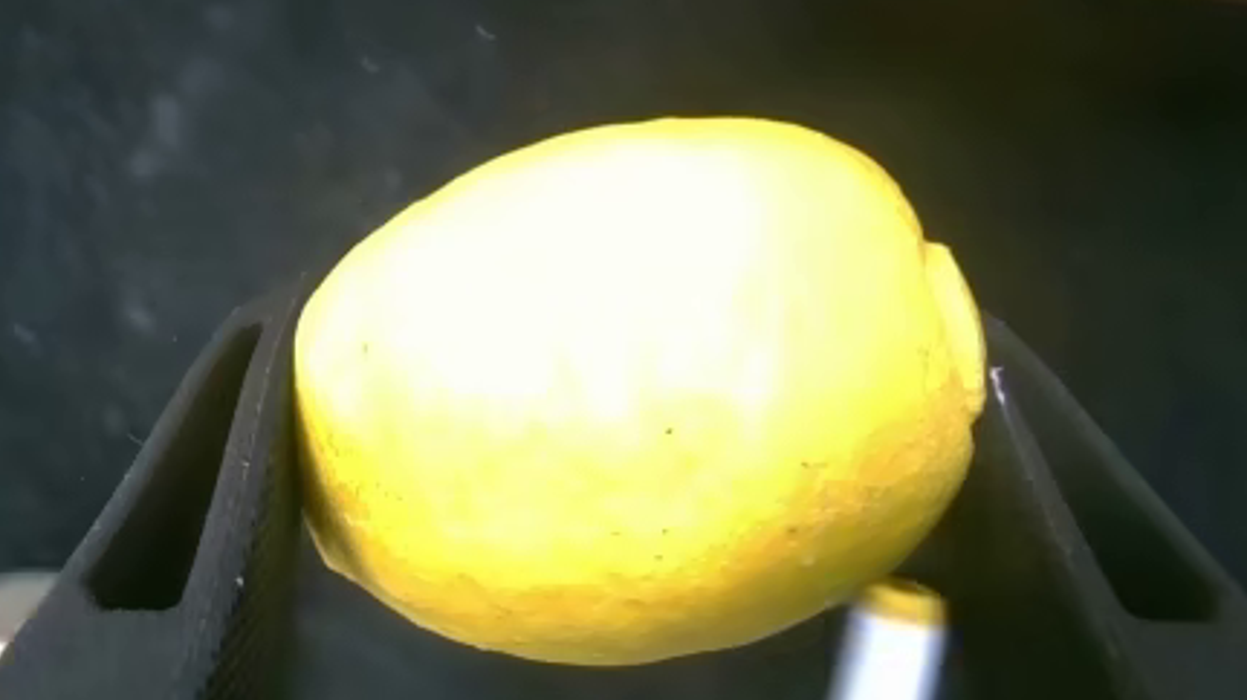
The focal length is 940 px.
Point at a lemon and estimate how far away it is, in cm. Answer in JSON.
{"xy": [640, 351], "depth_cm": 8.3}
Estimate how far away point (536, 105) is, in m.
0.18
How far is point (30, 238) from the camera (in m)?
0.18
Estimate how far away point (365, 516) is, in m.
0.09
